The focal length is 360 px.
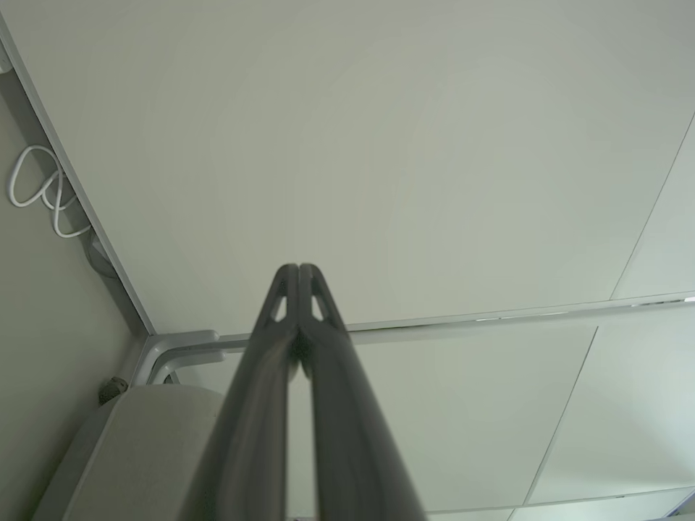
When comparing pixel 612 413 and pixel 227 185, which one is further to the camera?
pixel 612 413

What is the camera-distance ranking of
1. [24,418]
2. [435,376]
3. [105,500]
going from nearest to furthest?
1. [105,500]
2. [24,418]
3. [435,376]

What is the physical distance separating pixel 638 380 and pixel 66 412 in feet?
4.928

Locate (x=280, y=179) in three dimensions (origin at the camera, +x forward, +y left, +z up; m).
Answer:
(0.684, 0.131, 0.161)

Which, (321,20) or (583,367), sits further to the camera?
(583,367)

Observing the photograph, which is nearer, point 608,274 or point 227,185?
point 227,185

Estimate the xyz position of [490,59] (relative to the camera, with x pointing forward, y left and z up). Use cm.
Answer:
(60.3, -23.9, 33.7)

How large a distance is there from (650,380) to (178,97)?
146.4cm

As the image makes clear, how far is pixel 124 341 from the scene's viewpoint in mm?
871

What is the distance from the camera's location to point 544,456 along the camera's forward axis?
4.471ft

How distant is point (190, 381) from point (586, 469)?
1517mm

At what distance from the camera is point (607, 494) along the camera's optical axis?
5.262 feet

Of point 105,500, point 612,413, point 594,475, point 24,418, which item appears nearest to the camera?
point 105,500

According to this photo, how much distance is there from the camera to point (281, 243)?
76.9cm

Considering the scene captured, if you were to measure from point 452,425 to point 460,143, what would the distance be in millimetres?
933

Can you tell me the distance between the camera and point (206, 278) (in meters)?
0.806

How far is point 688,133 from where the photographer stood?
2.334 ft

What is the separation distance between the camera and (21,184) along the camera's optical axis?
22.93 inches

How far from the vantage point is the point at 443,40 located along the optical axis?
0.579 metres

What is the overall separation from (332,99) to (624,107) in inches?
20.97

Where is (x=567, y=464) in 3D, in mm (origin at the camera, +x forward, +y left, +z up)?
(1413, -829, -772)

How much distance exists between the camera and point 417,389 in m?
1.096

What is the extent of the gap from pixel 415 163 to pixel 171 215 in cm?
50.6
